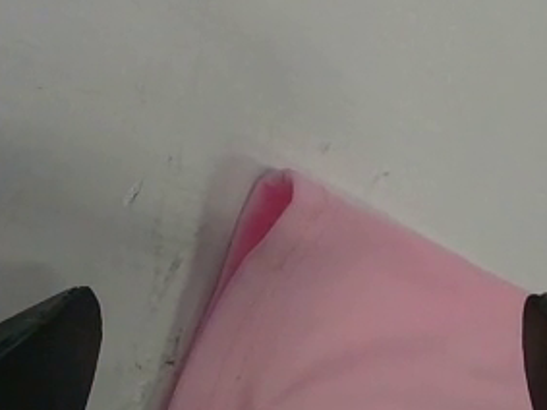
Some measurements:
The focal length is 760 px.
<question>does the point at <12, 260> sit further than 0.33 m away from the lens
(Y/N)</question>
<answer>N</answer>
